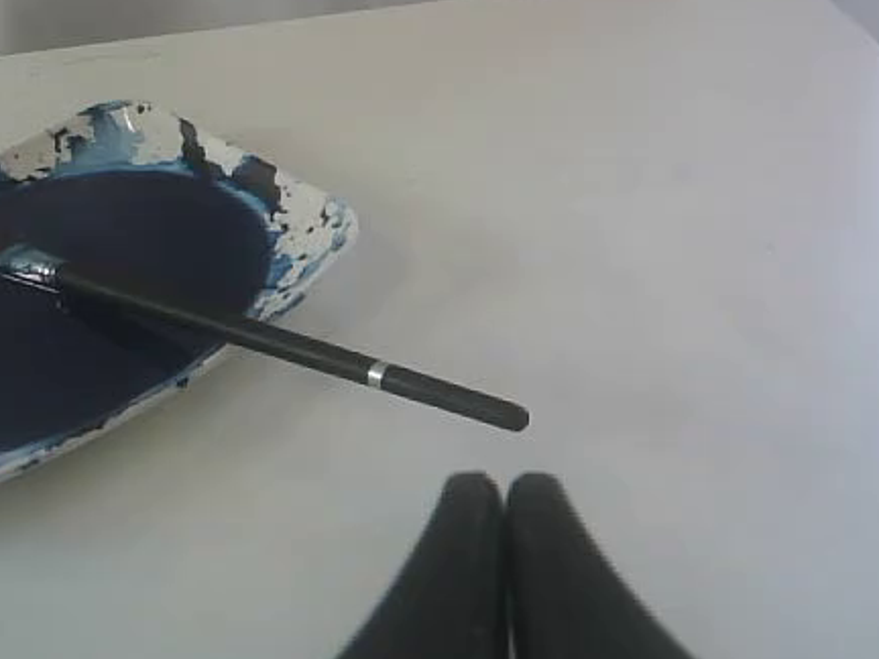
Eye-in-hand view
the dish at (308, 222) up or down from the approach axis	down
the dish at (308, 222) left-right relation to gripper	left
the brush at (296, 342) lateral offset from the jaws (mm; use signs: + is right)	-67
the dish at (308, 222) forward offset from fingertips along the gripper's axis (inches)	13.2
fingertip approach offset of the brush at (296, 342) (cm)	22.7
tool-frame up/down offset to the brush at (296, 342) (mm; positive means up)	-70
